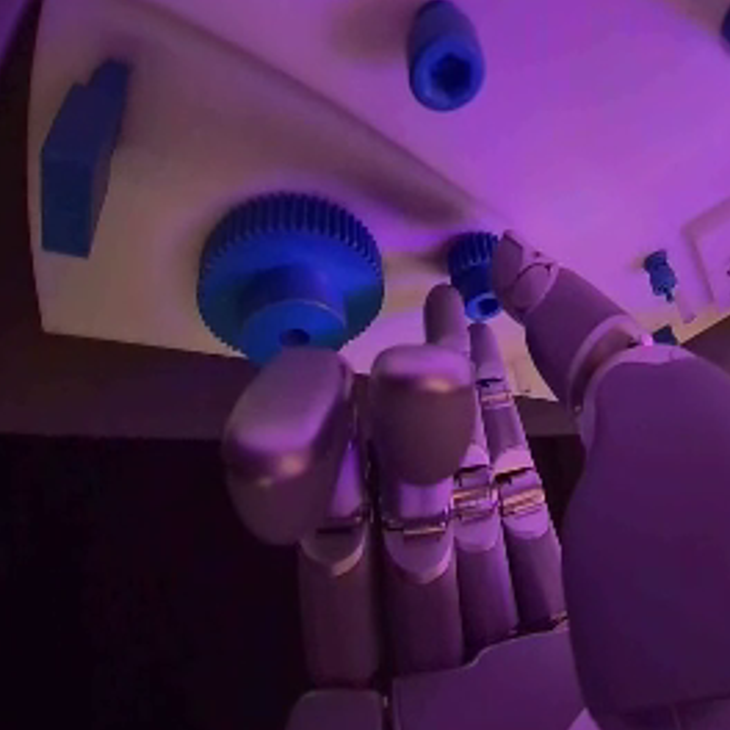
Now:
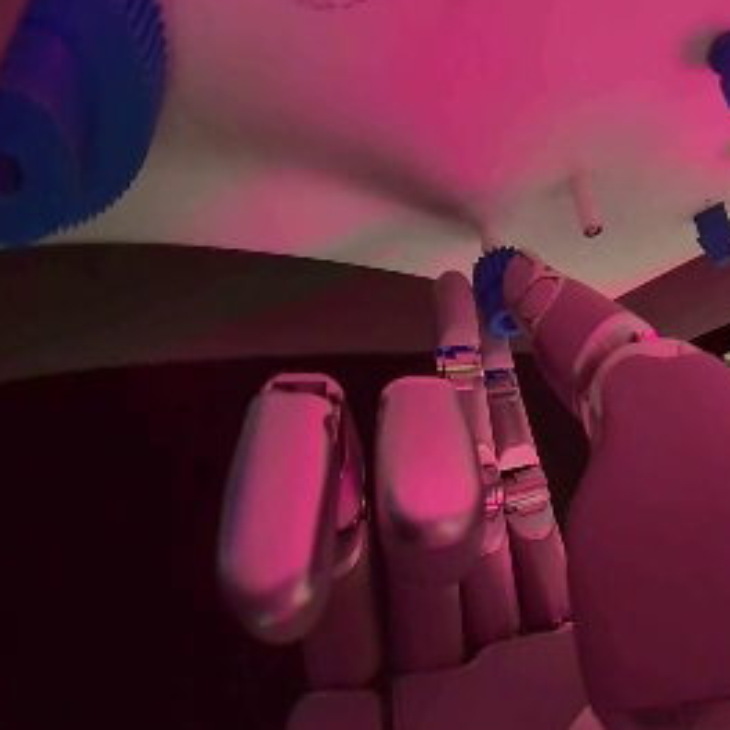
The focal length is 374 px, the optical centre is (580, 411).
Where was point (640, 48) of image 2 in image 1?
[604, 273]
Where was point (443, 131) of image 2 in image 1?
[499, 320]
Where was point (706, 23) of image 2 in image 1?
[639, 254]
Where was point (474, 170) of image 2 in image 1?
[512, 335]
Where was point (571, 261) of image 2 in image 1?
hidden
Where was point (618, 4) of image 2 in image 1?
[591, 259]
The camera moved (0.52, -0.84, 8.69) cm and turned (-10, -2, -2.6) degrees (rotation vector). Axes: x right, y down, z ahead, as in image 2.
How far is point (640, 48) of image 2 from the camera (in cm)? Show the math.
In image 1: (604, 273)
Lens distortion: too large to triangulate
Estimated depth ≈ 7.9 cm
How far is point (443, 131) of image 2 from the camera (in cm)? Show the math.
In image 1: (499, 320)
Lens distortion: too large to triangulate
Estimated depth ≈ 8.6 cm
